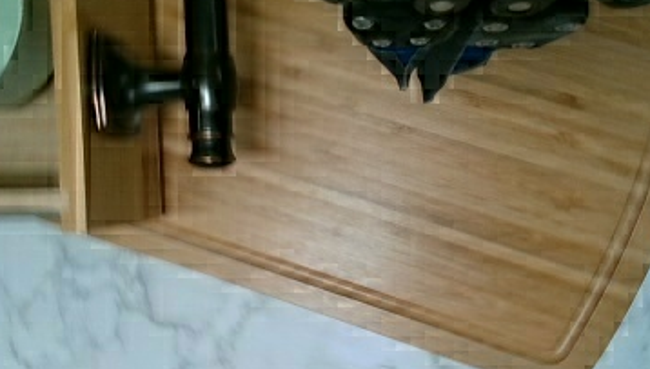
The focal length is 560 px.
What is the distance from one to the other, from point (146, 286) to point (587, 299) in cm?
27.9

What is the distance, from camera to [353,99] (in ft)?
1.130

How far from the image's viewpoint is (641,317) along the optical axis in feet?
1.112

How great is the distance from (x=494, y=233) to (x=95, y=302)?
0.880 ft

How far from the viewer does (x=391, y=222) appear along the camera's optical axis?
0.345 metres

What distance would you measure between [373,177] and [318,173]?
0.034 meters

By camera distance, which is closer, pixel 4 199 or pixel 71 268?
pixel 4 199

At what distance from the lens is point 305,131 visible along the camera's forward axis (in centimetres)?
34.8

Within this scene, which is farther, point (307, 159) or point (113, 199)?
point (307, 159)

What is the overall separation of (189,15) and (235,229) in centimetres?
13.7

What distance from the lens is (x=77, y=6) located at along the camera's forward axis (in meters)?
0.253

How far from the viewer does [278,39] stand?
346 millimetres

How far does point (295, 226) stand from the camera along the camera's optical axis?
351 millimetres

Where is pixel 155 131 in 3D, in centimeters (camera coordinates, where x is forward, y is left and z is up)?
(34.1, 10.4, 3.2)

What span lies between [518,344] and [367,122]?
6.31 inches

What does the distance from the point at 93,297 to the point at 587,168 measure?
328mm

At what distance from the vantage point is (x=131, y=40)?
1.028 ft

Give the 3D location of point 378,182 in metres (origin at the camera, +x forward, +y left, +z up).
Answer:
(0.345, -0.033, 0.001)

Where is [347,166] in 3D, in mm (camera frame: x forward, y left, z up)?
(347, -14, 11)

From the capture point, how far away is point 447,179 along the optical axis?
34.1 centimetres

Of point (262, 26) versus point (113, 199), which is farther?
point (262, 26)
